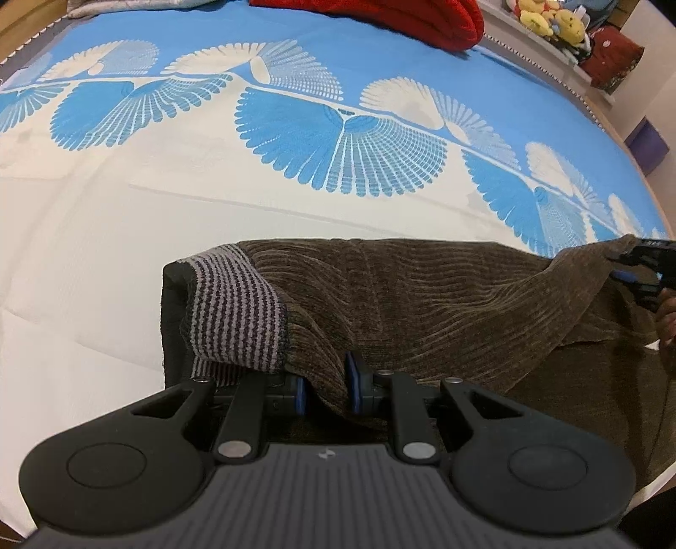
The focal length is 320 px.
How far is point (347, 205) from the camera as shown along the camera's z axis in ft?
0.958

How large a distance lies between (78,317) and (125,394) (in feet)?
0.248

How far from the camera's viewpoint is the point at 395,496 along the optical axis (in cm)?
4.7

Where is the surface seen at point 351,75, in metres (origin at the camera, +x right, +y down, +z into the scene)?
(0.033, -0.324, 0.411)

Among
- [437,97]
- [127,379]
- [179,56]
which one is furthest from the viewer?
[437,97]

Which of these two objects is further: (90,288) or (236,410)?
(90,288)

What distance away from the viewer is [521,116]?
53.0cm

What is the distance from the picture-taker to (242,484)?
4.9cm

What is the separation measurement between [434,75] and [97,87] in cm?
59.3

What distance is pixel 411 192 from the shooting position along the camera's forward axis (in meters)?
0.321

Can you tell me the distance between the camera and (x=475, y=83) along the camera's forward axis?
0.540 metres

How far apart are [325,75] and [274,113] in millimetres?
140

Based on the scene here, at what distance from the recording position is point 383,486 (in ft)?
0.163

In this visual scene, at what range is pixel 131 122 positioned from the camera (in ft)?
0.915

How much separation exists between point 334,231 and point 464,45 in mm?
719

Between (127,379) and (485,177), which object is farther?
(485,177)

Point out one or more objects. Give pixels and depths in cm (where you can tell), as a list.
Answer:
- grey-and-black striped cuff [237,312]
- bedsheet [295,63]: 39.4 cm

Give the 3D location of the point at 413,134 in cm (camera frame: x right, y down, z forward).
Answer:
(11.0, -19.7, 37.3)
